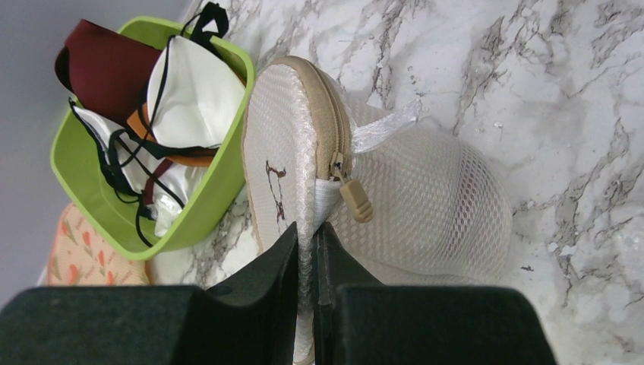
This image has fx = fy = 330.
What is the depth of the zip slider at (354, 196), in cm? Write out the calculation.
Physical size: about 2.9 cm
Endpoints: (333, 153), (367, 221)
Size in the image = sqrt((367 - 333)^2 + (221 - 153)^2) = 76 px
Distance = focal length * physical size / size in the image = 330 * 2.9 / 76 = 12.6 cm
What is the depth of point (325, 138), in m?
0.122
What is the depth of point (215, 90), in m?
0.403
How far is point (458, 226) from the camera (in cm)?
19.6
